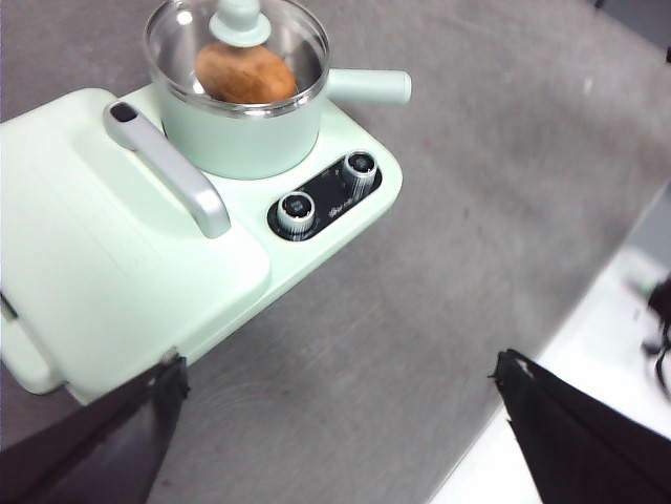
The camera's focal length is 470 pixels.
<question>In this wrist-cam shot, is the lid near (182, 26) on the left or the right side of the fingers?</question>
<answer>left</answer>
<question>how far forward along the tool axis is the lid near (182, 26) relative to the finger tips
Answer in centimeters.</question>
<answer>35</answer>
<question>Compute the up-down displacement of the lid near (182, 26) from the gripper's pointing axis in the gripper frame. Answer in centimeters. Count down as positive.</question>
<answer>-11</answer>
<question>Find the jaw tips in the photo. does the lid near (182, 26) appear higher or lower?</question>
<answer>higher</answer>
